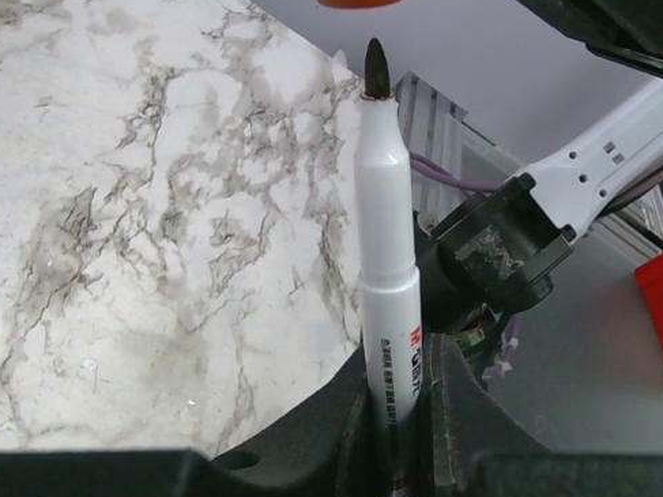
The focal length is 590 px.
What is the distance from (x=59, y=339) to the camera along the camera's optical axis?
0.344 meters

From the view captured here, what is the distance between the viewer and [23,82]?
1.377ft

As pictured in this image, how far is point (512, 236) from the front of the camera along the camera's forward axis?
39.6 cm

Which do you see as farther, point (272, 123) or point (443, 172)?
point (443, 172)

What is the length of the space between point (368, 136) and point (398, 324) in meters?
0.031

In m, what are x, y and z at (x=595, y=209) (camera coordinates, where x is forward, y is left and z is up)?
(0.392, -0.186, 0.028)

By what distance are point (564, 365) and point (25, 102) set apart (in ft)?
1.655

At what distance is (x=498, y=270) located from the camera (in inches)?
15.70

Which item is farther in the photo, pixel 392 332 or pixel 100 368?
pixel 100 368

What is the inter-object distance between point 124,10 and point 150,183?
166 millimetres

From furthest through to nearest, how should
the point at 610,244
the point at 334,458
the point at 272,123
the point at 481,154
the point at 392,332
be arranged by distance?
the point at 610,244, the point at 481,154, the point at 272,123, the point at 392,332, the point at 334,458

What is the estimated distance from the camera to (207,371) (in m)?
0.376

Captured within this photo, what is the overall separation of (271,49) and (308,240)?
0.212 m

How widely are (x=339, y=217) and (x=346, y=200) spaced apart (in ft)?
0.071

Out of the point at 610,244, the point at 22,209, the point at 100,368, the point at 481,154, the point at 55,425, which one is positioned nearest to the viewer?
the point at 55,425

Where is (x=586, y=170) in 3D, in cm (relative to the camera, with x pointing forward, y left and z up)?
(39.4, -17.9, 5.5)

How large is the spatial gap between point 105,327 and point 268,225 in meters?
0.147

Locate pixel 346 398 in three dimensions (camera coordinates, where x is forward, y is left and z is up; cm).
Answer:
(10.0, -0.3, -2.5)

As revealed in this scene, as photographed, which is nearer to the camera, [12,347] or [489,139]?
[12,347]

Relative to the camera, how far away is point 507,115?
0.699 metres

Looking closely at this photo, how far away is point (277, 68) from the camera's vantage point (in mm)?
570

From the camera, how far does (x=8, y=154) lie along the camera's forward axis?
1.270 ft

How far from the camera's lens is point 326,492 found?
6.5 centimetres
